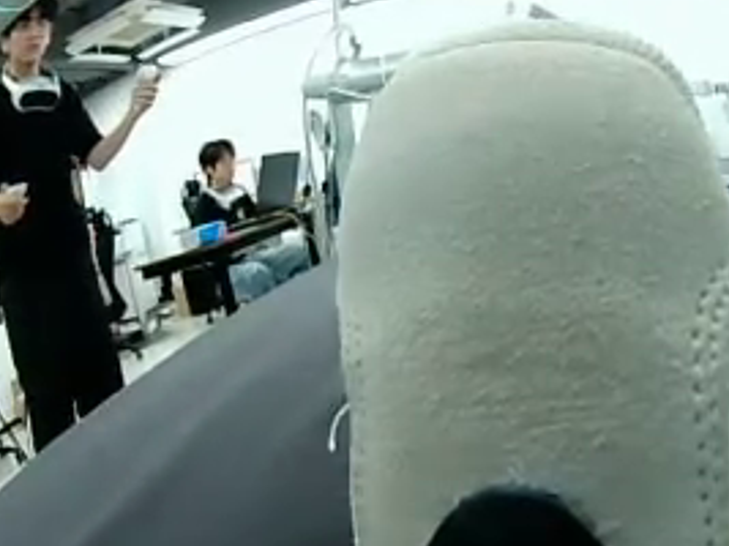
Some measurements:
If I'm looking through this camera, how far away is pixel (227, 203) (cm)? The depth is 299 centimetres.
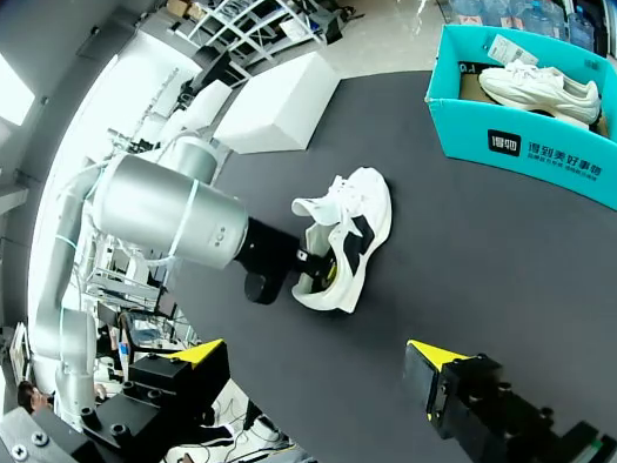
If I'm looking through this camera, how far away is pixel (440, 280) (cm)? The depth is 36 centimetres.
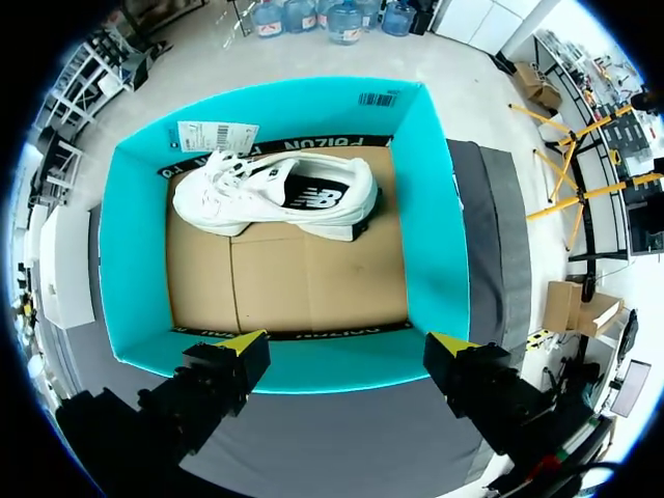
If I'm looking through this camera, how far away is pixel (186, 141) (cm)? The depth is 20 centimetres.
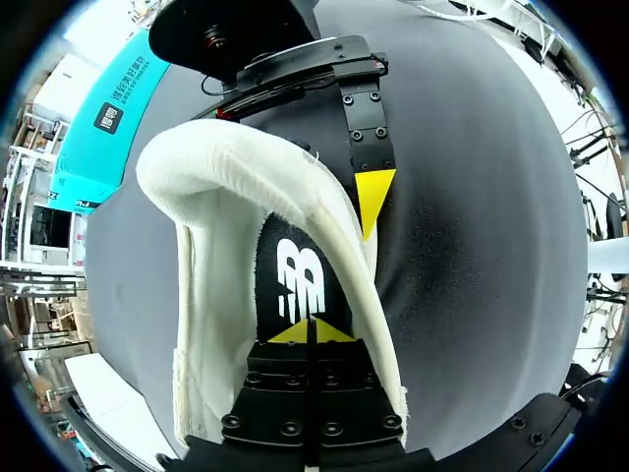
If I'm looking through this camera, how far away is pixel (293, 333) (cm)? The depth is 9 centimetres.
